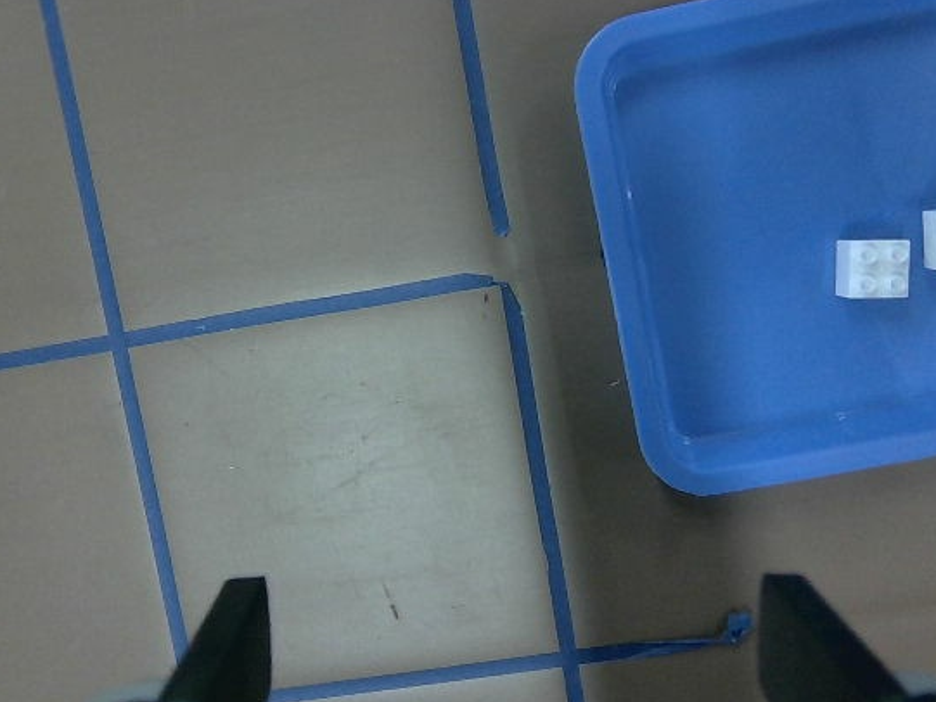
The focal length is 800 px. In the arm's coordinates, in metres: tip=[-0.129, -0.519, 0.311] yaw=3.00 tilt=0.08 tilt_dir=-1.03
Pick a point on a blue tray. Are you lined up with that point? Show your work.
Blue tray: at (772, 121)
Going straight down, the gripper lands at: (508, 365)
Gap right in the picture ≈ 0.152 m
Gap up in the picture ≈ 0.138 m
Picture right, in the arm's axes = (cos(yaw), sin(yaw)) = (cos(3.00), sin(3.00)) = (-0.990, 0.141)
Picture up, in the arm's axes = (-sin(yaw), cos(yaw)) = (-0.141, -0.990)
Move = gap right × picture right + gap up × picture up = 0.152 × (-0.990, 0.141) + 0.138 × (-0.141, -0.990) = (-0.170, -0.115) m
Goal = tip + move = (-0.129, -0.519) + (-0.170, -0.115) = (-0.299, -0.634) m
Distance to move = √((-0.170)² + (-0.115)²) = 0.205 m
Lined up (within 0.02 m)? 0.205 ≥ 0.02, so no
